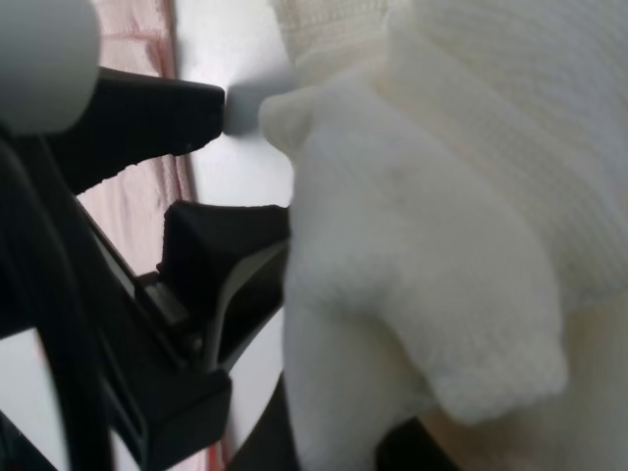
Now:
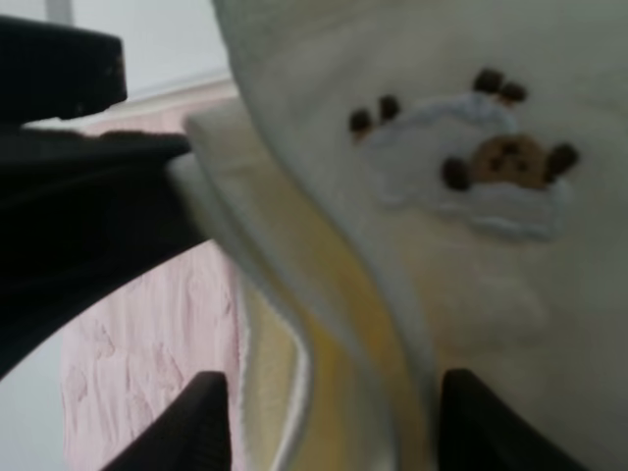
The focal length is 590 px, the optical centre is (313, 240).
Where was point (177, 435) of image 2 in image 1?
on the gripper
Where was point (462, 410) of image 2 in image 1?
on the gripper
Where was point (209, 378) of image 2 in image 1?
on the gripper
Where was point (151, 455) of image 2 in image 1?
on the gripper
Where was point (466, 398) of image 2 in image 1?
on the gripper
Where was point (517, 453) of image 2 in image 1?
on the gripper
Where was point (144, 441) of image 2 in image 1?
on the gripper
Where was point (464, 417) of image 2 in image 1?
on the gripper
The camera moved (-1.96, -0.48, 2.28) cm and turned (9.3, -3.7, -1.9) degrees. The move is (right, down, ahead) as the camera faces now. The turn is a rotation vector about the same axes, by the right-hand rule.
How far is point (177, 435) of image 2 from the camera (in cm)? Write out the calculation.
Match in image 1: it moves with the camera, so can't triangulate
Depth by eye ~ 9.1 cm
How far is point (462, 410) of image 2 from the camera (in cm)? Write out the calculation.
Match in image 1: it moves with the camera, so can't triangulate
Depth by eye ~ 10.2 cm
